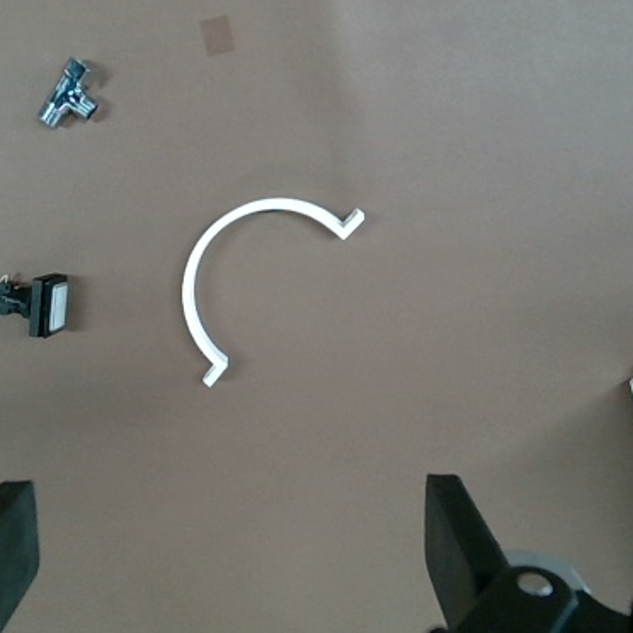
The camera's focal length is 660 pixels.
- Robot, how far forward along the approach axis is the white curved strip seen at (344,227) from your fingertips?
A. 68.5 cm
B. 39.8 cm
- B
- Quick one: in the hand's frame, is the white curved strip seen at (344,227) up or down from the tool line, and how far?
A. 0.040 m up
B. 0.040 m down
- A
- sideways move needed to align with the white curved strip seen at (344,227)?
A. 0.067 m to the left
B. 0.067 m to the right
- B
